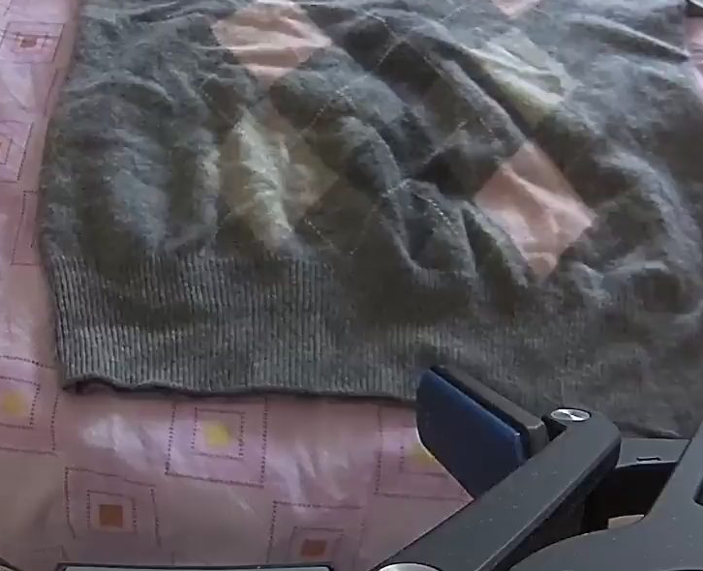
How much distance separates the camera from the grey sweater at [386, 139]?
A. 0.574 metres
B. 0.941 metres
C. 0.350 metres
C. 0.350 metres

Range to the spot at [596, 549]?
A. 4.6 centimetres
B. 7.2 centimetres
B. 7.2 centimetres

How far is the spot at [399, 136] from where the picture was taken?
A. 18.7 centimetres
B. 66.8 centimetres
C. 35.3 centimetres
C. 35.3 centimetres

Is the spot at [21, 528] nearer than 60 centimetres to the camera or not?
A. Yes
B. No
A. Yes

